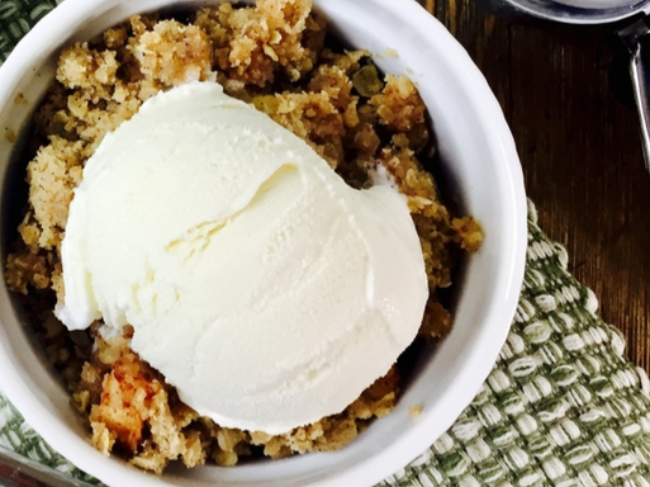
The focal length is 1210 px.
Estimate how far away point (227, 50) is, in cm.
22.7
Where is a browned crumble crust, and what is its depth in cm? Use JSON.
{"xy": [290, 98], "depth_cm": 22.4}
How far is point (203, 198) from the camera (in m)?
0.21
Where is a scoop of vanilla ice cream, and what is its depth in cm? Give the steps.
Pixel: (240, 263)
Edges: (88, 164), (394, 359)
Size in the image = sqrt((394 - 88)^2 + (359 - 164)^2) = 363 px
Physical size: about 6.3 cm
Depth = focal length * physical size / size in the image = 1210 * 6.3 / 363 = 21.0 cm
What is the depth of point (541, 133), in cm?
26.6
